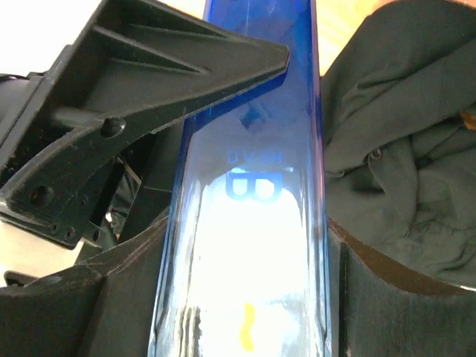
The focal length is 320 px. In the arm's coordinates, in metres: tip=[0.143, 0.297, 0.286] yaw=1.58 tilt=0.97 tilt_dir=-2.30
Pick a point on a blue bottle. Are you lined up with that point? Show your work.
Blue bottle: at (243, 307)
Where the gripper would land, going straight down: (435, 153)
Gap right in the image ≈ 0.039 m (measured in the arm's xy plane; from this camera angle, the point appears left of the landing spot)
Gap up in the image ≈ -0.006 m
Image right, in the arm's axes = (cos(yaw), sin(yaw)) = (cos(1.58), sin(1.58)) = (-0.009, 1.000)
Image up, in the arm's axes = (-sin(yaw), cos(yaw)) = (-1.000, -0.009)
Move = gap right × image right + gap up × image up = 0.039 × (-0.009, 1.000) + (-0.006) × (-1.000, -0.009) = (0.006, 0.039) m
Goal = tip + move = (0.143, 0.297) + (0.006, 0.039) = (0.149, 0.336) m
Length of the move = √(0.006² + 0.039²) = 0.039 m
Lined up (within 0.02 m)? 0.039 ≥ 0.02, so no
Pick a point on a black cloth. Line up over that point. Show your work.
Black cloth: at (454, 196)
Where the gripper would land, going straight down: (435, 153)
Gap right in the image ≈ 0.024 m
Gap up in the image ≈ -0.034 m
Image right, in the arm's axes = (cos(yaw), sin(yaw)) = (cos(1.58), sin(1.58)) = (-0.009, 1.000)
Image up, in the arm's axes = (-sin(yaw), cos(yaw)) = (-1.000, -0.009)
Move = gap right × image right + gap up × image up = 0.024 × (-0.009, 1.000) + (-0.034) × (-1.000, -0.009) = (0.034, 0.024) m
Goal = tip + move = (0.143, 0.297) + (0.034, 0.024) = (0.177, 0.321) m
Length of the move = √(0.034² + 0.024²) = 0.042 m
Lined up already (within 0.02 m)? 0.042 ≥ 0.02, so no
